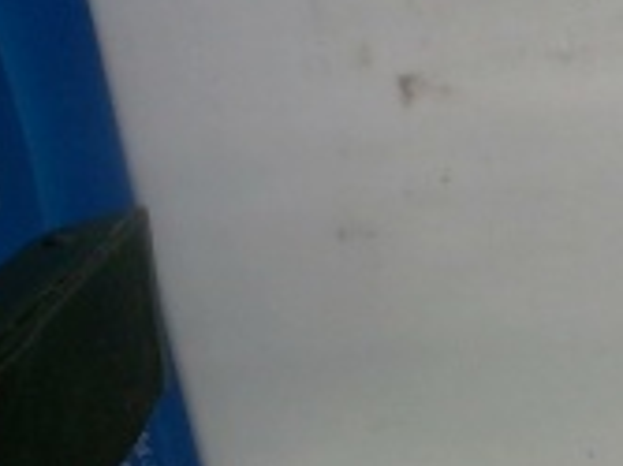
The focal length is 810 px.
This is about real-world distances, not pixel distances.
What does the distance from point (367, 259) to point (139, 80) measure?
7.7cm

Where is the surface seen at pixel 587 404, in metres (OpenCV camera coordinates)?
(0.075, 0.047, 0.213)

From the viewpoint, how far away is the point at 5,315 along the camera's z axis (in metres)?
0.077

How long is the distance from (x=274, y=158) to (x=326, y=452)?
3.36 inches

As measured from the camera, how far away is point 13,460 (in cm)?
7.2

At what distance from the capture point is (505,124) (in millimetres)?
200

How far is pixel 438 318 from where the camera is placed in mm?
217

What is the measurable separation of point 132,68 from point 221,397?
3.71 inches

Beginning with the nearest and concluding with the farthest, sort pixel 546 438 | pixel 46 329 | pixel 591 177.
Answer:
1. pixel 46 329
2. pixel 591 177
3. pixel 546 438

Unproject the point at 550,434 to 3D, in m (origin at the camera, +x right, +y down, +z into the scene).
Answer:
(0.066, 0.055, 0.218)

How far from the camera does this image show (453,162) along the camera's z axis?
20.6cm

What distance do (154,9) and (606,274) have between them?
0.446ft

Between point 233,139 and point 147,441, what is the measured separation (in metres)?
0.080

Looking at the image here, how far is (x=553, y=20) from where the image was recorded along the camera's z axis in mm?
191

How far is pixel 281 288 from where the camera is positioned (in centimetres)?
22.6

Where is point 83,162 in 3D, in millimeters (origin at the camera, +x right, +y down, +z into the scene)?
(-54, -18, 207)

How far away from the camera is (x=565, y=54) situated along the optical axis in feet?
0.631

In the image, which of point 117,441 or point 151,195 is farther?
point 151,195

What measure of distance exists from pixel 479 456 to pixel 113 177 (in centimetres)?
12.4

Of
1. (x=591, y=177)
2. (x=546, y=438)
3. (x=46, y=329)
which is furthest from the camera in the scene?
(x=546, y=438)

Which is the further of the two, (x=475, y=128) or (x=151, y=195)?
(x=151, y=195)

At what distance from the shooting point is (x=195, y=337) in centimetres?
23.6

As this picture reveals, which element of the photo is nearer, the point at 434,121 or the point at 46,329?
the point at 46,329
